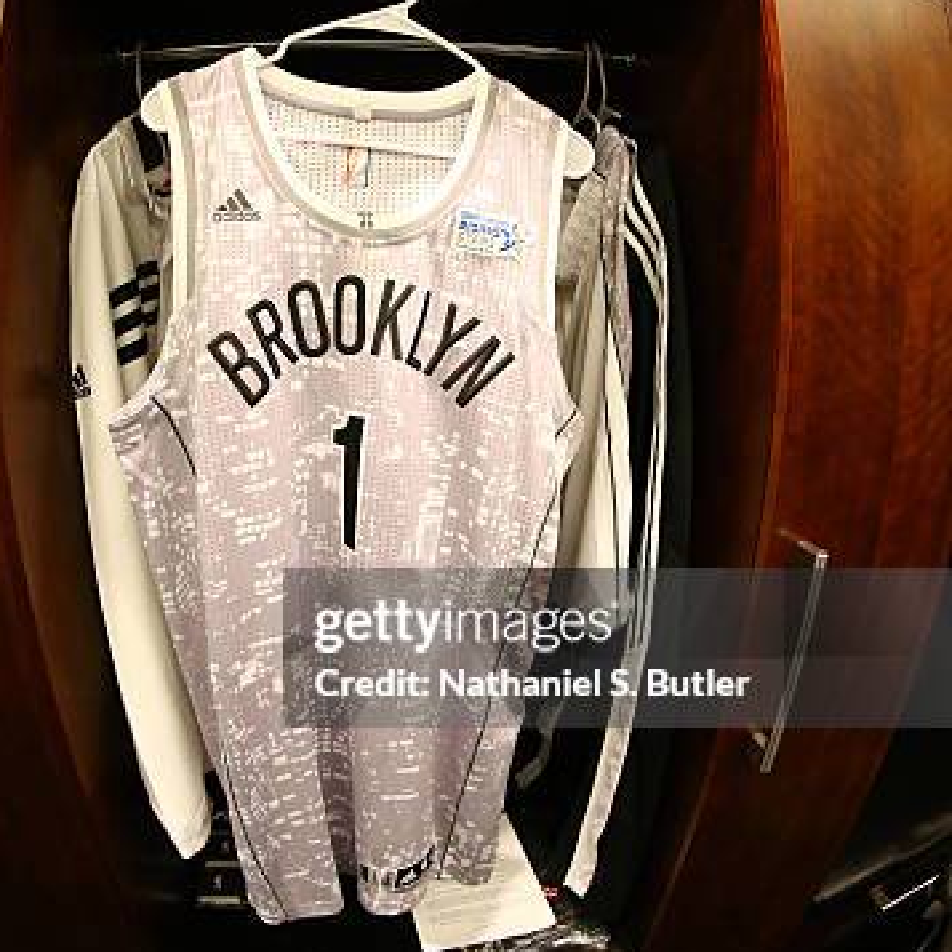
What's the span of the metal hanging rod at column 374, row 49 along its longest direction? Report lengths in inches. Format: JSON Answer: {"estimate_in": 21.8}
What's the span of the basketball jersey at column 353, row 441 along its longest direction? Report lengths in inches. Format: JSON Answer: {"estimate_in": 32.0}
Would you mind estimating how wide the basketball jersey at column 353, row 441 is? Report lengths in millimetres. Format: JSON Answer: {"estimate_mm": 454}
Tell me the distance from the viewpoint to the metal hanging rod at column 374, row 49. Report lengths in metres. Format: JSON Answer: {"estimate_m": 1.216}
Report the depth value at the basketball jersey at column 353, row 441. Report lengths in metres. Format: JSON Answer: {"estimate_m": 1.106}
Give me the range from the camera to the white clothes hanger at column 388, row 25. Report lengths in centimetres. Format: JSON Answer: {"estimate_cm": 106.6}
